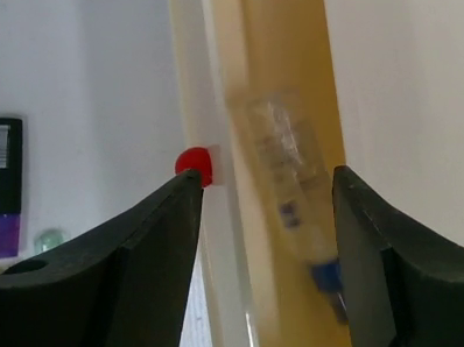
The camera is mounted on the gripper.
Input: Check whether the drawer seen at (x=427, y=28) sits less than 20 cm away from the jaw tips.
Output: yes
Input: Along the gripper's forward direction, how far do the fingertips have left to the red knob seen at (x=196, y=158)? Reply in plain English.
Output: 3.4 cm.
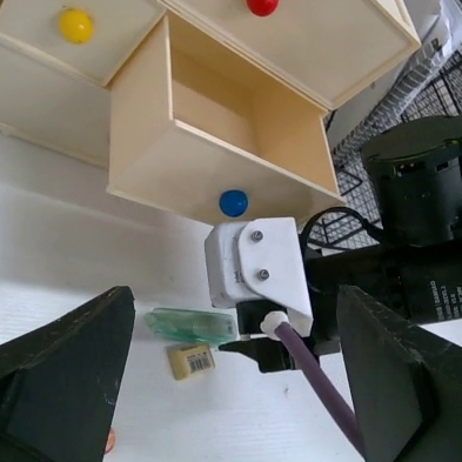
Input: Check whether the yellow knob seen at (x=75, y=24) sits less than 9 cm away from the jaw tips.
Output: no
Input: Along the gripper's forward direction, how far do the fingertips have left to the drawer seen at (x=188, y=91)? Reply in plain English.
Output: 23.5 cm.
